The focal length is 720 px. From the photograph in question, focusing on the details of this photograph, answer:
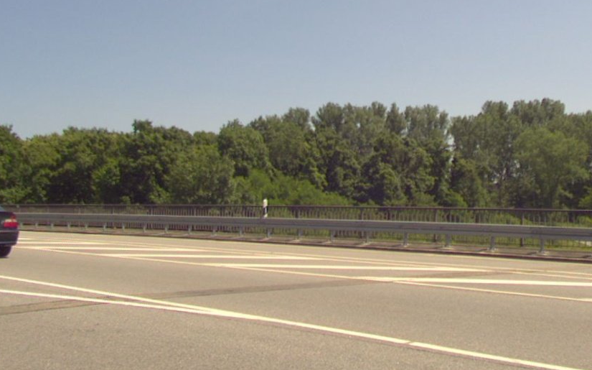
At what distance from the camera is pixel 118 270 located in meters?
13.9

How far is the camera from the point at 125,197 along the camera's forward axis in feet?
222

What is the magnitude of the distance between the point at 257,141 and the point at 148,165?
11842mm

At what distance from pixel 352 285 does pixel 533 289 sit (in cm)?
279

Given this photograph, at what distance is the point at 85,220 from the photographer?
30.0 metres

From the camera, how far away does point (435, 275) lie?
13031 mm

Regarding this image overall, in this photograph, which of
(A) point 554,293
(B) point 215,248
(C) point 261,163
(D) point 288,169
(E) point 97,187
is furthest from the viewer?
(D) point 288,169

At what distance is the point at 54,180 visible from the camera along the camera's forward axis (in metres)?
72.7

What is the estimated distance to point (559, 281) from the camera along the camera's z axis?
39.6ft

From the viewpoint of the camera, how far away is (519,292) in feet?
33.8

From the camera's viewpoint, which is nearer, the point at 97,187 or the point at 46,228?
the point at 46,228

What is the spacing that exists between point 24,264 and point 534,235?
11.6 metres

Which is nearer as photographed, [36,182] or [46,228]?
[46,228]

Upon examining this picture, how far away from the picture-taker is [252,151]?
70344 mm

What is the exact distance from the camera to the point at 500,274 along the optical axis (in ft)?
43.2

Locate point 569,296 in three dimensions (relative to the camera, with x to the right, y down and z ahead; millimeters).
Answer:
(3855, 1519, 9912)

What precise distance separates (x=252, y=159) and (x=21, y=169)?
26058 millimetres

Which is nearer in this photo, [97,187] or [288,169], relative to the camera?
[97,187]

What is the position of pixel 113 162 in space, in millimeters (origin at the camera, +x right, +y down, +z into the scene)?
(-19593, -2475, 78601)

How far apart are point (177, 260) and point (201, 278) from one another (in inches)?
164

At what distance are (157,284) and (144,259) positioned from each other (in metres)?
5.51

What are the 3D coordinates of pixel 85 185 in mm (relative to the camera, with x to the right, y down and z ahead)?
(-22348, -25, 77889)

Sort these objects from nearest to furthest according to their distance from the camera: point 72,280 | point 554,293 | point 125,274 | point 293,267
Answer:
point 554,293 < point 72,280 < point 125,274 < point 293,267
